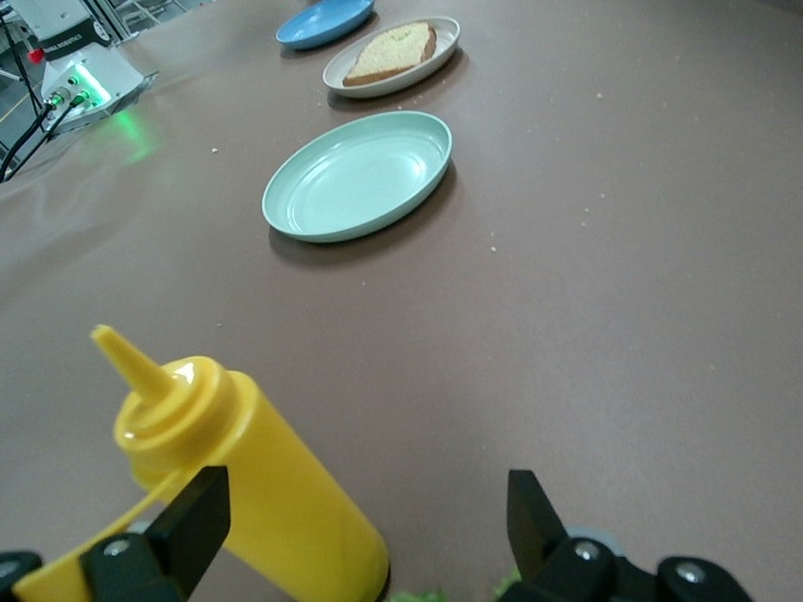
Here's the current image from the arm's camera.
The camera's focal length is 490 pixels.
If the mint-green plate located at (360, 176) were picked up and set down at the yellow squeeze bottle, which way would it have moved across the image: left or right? left
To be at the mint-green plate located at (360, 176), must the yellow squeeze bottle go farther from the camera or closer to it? farther
